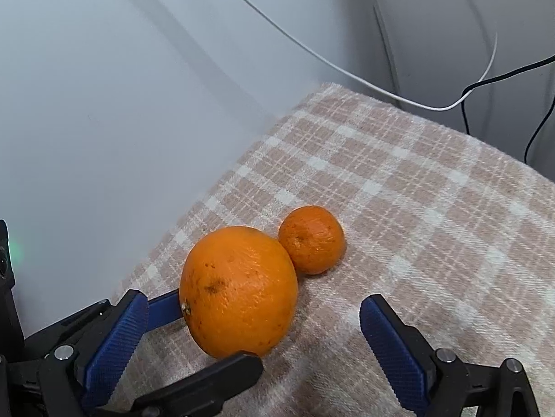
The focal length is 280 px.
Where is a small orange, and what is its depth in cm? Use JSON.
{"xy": [311, 233], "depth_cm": 15.0}
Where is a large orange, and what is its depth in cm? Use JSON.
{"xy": [238, 288], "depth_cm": 11.9}
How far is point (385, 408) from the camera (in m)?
0.106
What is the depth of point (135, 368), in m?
0.180
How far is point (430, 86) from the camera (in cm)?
29.8
